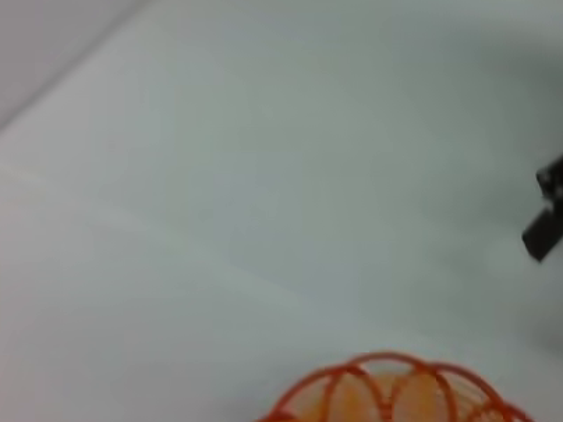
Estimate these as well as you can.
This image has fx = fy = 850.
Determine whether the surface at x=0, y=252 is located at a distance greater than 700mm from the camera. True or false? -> False
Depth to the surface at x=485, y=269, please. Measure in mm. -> 442
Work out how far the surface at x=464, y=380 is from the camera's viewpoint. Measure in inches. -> 14.7
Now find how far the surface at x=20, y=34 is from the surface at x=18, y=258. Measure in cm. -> 14.1
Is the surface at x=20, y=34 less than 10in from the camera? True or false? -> False
